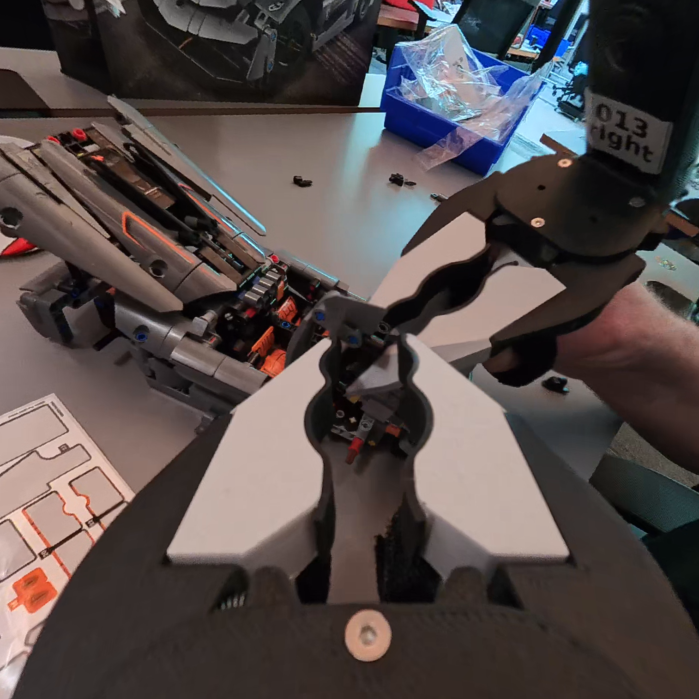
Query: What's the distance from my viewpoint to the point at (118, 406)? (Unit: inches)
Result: Roughly 8.6 inches from the viewpoint.
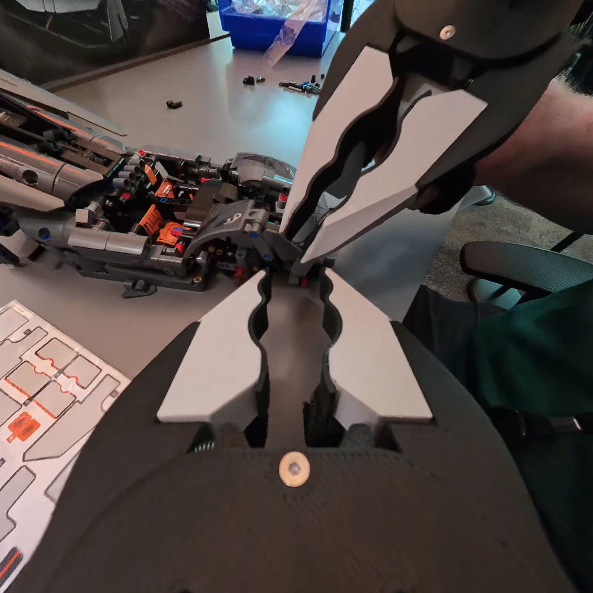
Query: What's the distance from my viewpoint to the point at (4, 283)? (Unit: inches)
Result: Roughly 7.7 inches from the viewpoint.
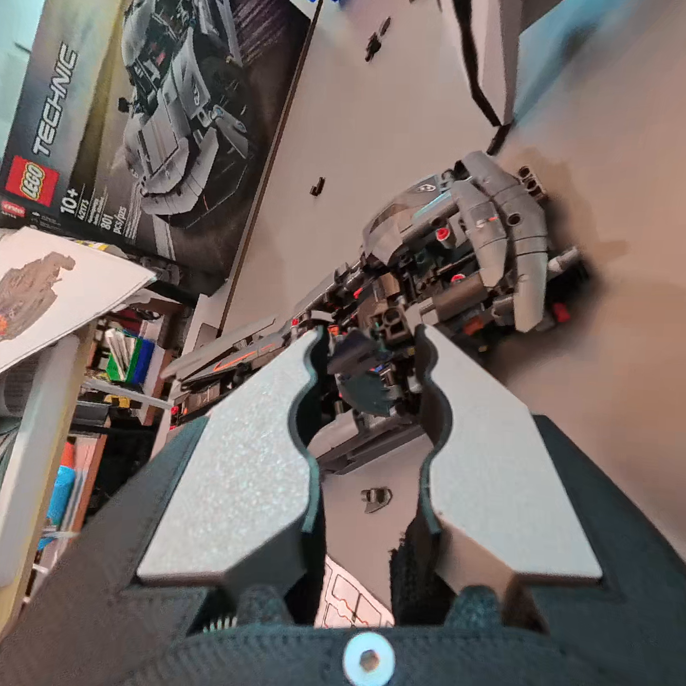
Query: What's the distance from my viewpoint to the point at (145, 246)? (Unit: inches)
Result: Roughly 22.3 inches from the viewpoint.
